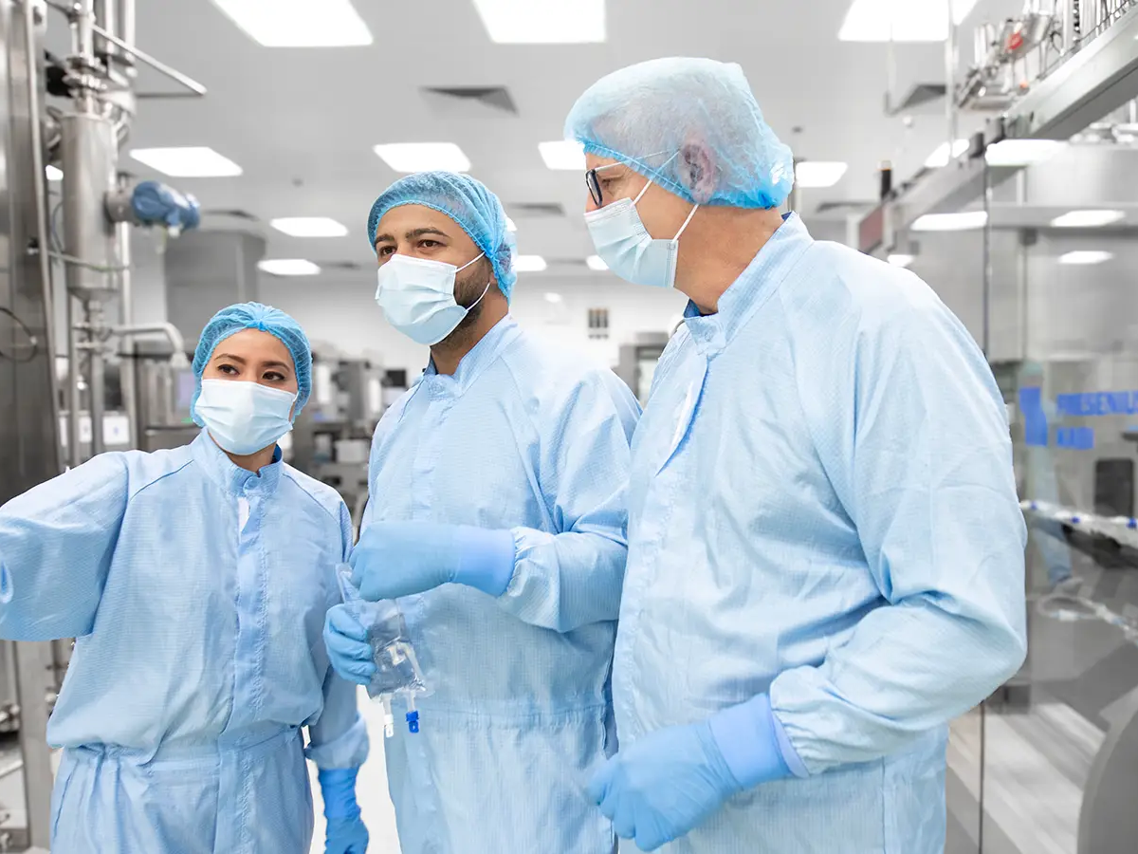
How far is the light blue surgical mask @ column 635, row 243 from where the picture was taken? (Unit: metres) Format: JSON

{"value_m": 1.043}

